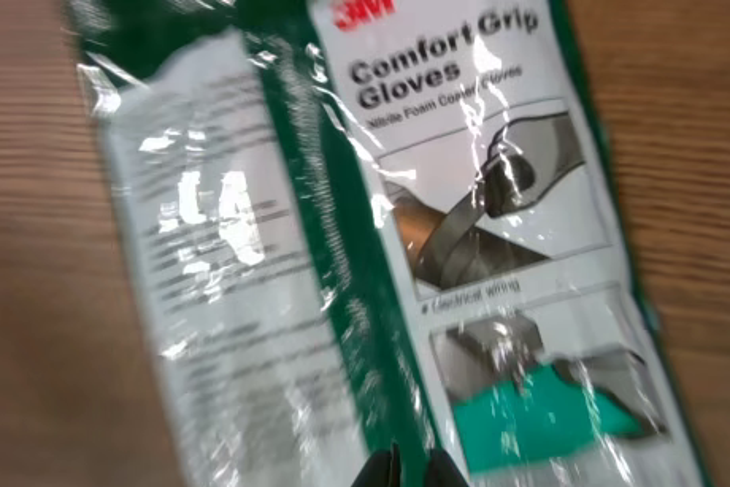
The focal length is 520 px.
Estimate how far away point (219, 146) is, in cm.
15.4
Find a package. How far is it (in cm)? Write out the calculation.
Location: (392, 302)
Edges: (152, 350), (620, 227)
Apparent size = sqrt((620 - 152)^2 + (350 - 227)^2) = 484 px
Physical size: about 13.9 cm
Depth = focal length * physical size / apparent size = 520 * 13.9 / 484 = 14.9 cm
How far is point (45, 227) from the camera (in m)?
0.162
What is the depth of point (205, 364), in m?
0.153
